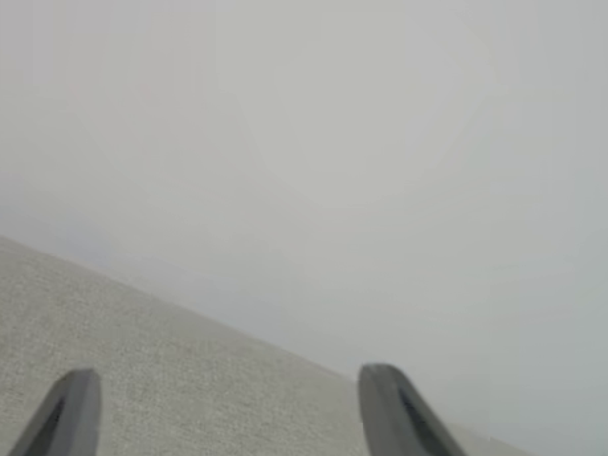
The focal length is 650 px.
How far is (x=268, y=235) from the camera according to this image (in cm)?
60.2

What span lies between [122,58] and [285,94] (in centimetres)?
13.6

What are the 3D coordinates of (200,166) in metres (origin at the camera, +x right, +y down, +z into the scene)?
(-0.091, -0.054, 0.568)

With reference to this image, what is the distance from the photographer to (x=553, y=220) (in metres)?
0.637

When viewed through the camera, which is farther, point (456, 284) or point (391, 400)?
point (456, 284)

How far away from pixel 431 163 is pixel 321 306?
0.556ft

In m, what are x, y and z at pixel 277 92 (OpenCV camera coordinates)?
(-0.023, -0.112, 0.552)

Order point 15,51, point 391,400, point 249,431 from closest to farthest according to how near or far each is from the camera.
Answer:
1. point 391,400
2. point 249,431
3. point 15,51

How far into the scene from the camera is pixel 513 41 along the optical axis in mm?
562

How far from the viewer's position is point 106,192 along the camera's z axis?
56.6cm

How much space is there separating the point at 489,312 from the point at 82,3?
47.2cm

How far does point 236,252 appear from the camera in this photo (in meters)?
0.606

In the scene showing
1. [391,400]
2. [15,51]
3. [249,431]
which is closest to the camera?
[391,400]

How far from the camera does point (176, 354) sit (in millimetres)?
360

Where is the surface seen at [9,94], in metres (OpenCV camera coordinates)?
(-0.243, -0.111, 0.524)

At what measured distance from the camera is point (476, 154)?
1.966 feet

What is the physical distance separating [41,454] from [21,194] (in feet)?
1.718

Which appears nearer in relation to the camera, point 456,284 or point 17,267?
point 17,267

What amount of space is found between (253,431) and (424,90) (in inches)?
13.78

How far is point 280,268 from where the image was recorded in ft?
2.025

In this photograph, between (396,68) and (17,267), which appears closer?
(17,267)

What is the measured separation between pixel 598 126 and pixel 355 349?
300mm

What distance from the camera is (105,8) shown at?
0.510 metres
